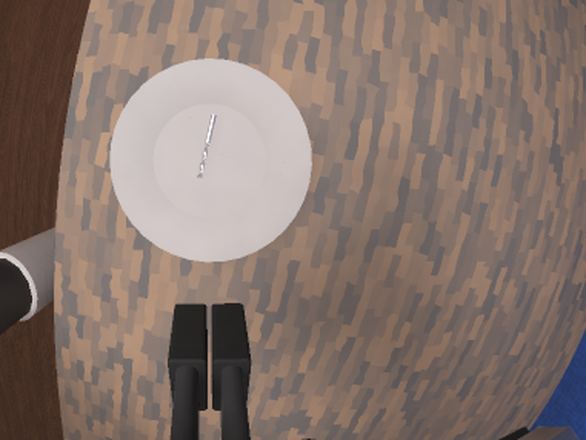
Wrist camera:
which nearer the plate located at (237, 160) or the point at (342, 439)	The plate located at (237, 160).
the point at (312, 117) camera depth	12.1 inches.
larger camera distance the point at (273, 117) or the point at (317, 351)	The point at (317, 351).
line length the point at (514, 157) to the plate located at (237, 160)	12.3 inches.
